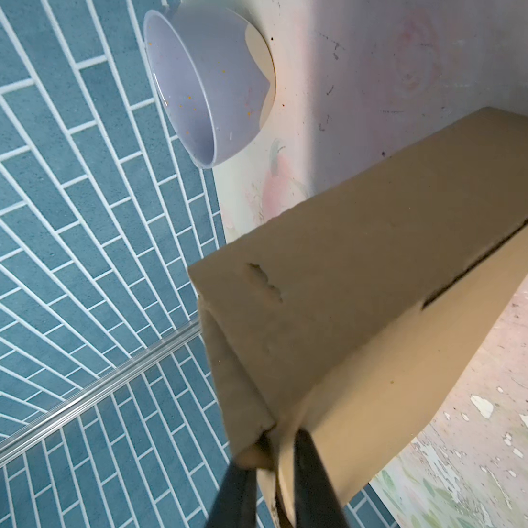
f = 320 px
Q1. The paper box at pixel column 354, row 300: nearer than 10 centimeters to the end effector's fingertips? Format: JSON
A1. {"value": true}

